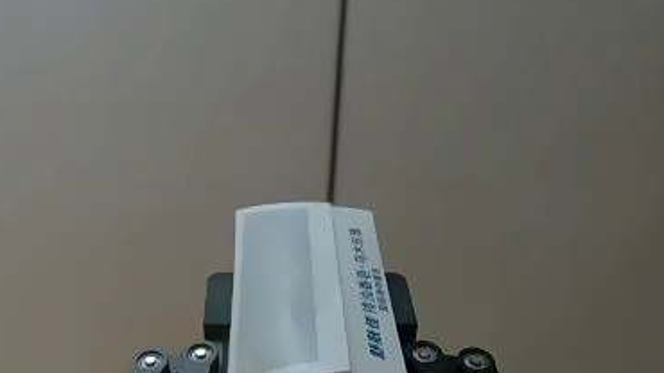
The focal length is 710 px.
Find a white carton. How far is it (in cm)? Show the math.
Position in the image: (316, 366)
Edges: (232, 325), (395, 325)
Size in the image = 395 - 232 = 163 px
Physical size ≈ 3.3 cm
Depth = focal length · physical size / size in the image = 710 · 3.3 / 163 = 14.4 cm
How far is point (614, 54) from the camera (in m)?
0.437
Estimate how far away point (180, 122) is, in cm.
41.1
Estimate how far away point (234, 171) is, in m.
0.419
